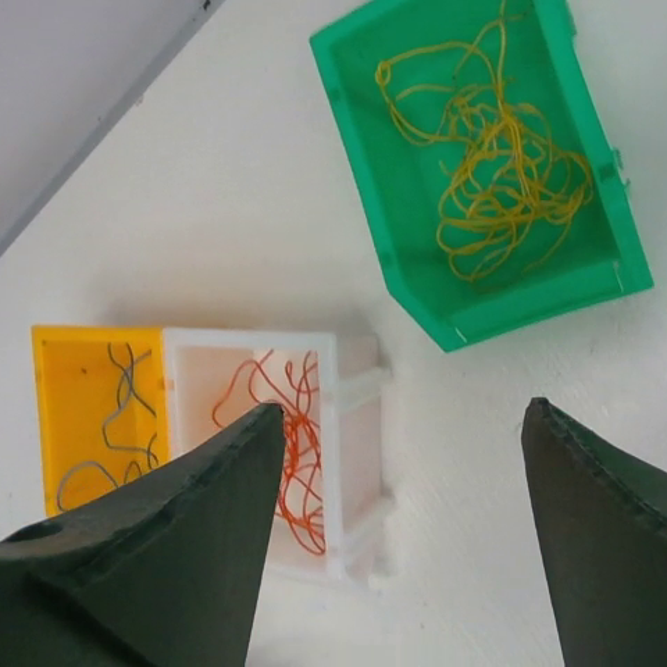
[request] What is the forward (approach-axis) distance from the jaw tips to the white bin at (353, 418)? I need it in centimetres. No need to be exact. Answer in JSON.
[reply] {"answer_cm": 11}
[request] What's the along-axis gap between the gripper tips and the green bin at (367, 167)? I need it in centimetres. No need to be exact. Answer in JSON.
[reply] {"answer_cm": 18}
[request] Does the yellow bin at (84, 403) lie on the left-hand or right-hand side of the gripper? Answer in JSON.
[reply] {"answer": "left"}
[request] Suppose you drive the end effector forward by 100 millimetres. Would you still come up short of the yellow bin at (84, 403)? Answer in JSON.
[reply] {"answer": true}
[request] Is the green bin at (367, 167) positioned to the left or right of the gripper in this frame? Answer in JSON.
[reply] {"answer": "left"}
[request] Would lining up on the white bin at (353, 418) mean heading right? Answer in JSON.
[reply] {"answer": false}
